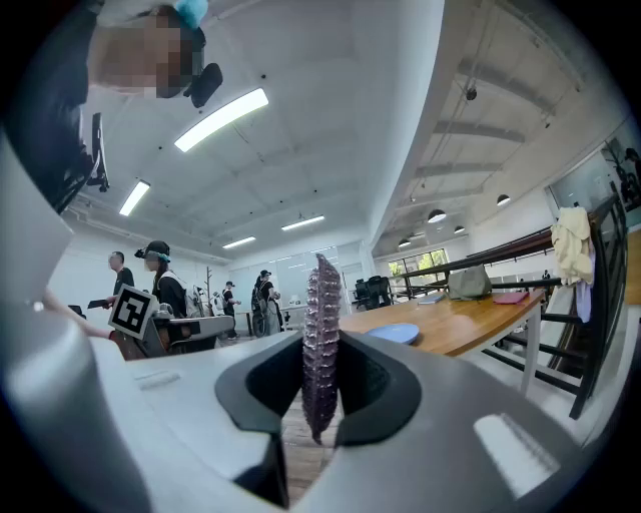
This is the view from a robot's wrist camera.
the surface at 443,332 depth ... 0.46 m
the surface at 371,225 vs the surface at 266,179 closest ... The surface at 266,179
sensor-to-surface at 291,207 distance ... 4.26 m
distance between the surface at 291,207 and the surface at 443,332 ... 4.38 m
